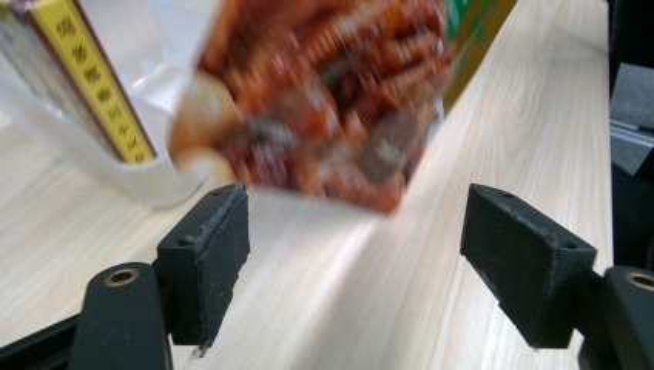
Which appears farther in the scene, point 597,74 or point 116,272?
point 597,74

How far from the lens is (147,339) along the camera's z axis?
49 mm

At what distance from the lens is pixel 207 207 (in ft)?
0.272

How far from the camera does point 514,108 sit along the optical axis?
29.3cm

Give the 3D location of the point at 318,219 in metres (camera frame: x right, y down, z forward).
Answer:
(-0.006, 0.022, 0.219)

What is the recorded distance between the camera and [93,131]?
0.600 feet

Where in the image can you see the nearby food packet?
[323, 99]

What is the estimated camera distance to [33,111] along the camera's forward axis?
16.8 cm

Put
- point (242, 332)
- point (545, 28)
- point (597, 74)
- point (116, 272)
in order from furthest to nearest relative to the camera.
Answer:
point (545, 28) → point (597, 74) → point (242, 332) → point (116, 272)

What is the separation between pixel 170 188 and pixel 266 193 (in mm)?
60

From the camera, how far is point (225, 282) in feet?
0.266

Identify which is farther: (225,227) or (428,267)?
(428,267)

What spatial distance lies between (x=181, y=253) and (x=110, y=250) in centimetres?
17.4

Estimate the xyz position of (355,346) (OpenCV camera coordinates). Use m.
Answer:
(0.015, 0.083, 0.171)

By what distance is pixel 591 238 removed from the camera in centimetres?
21.3

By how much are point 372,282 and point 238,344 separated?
79 millimetres

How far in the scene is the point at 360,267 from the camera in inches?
7.82

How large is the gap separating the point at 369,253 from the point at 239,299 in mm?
80
